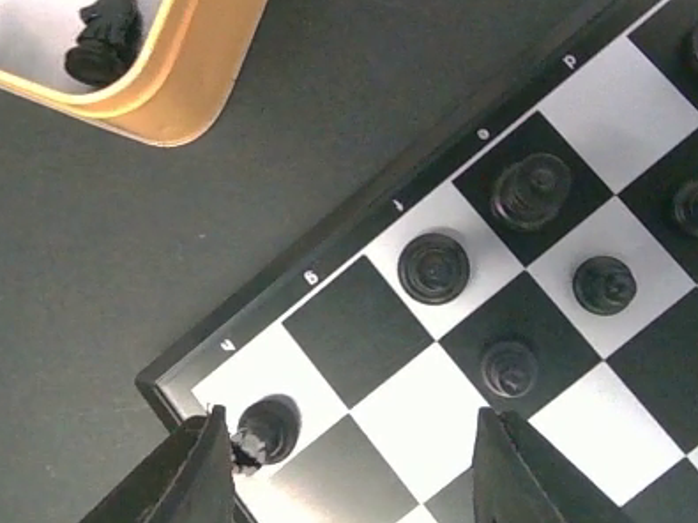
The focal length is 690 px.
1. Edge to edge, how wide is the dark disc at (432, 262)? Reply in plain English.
The dark disc at (432, 262) measures 0.7 inches across.
